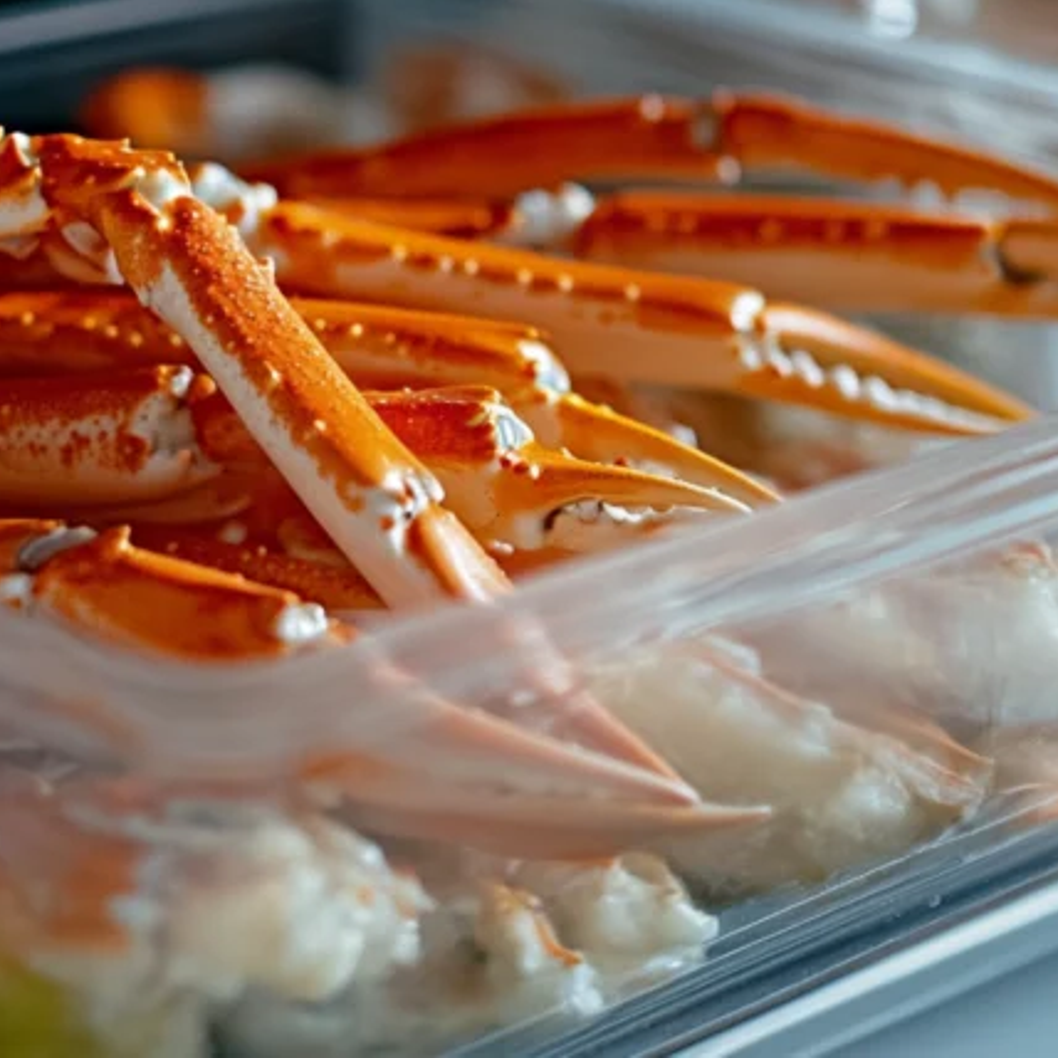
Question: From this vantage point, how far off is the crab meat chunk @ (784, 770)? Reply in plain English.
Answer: It's roughly 21 inches from the lens.

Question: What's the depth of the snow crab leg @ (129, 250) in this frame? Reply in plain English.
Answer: Estimated at 21 inches.

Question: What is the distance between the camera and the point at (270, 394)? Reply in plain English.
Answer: Somewhere near 20 inches.

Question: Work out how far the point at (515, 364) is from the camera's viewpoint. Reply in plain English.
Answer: 22 inches or so.

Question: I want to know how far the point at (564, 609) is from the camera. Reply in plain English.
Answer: Close to 19 inches.

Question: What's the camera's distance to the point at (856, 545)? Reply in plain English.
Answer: It's roughly 20 inches from the lens.

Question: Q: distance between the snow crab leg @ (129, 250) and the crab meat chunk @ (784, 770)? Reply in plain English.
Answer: Straight line: 4 inches.

